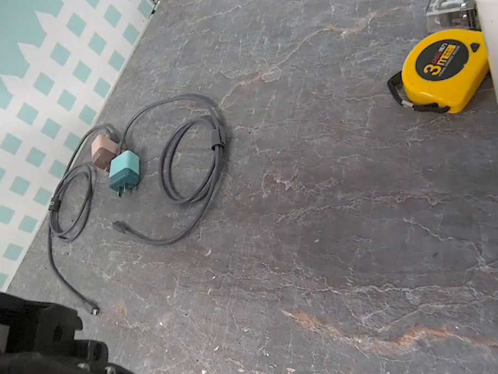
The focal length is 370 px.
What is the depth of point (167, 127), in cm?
53.6
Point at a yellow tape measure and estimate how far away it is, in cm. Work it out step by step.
Position in the image: (444, 70)
Opposite edges: (414, 47), (473, 93)
Size in the image = √((473 − 414)² + (93 − 47)²) = 75 px
Real size ≈ 5.8 cm
Distance from the camera = focal length × real size / size in the image = 370 × 5.8 / 75 = 28.6 cm
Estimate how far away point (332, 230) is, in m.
0.33
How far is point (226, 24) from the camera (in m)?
0.53
